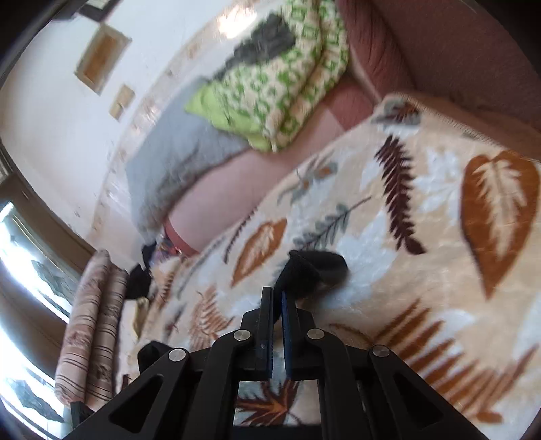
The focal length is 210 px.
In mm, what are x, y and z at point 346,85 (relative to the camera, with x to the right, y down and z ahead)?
(182, -378, 385)

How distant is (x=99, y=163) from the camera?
79.1cm

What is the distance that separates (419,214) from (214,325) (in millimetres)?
358

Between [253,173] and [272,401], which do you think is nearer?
[272,401]

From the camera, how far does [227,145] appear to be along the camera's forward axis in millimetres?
496

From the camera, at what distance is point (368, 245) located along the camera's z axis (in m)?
0.22

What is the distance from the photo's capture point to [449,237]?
5.79 inches

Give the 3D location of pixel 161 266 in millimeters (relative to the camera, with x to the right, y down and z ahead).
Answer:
(-453, 110, 764)

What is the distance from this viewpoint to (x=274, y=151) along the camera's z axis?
46.1 cm

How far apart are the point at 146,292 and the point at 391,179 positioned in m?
0.96

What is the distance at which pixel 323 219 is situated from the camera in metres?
0.30

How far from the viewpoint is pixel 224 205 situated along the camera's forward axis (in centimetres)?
60.3

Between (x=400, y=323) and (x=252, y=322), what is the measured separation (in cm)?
13.2

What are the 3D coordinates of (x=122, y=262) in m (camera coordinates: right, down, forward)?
(-1.160, 0.171, 1.309)

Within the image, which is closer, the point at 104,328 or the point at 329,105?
the point at 329,105

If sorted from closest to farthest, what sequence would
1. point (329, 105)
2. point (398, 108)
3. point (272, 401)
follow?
point (272, 401) < point (398, 108) < point (329, 105)

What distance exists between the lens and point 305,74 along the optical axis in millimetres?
326

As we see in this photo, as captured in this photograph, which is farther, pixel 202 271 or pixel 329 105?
pixel 202 271

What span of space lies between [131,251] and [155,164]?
941 millimetres

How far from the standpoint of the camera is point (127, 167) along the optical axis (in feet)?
2.38

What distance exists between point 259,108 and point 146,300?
2.586 feet

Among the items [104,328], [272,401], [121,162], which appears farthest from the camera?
[121,162]

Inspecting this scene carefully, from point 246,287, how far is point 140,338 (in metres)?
0.46
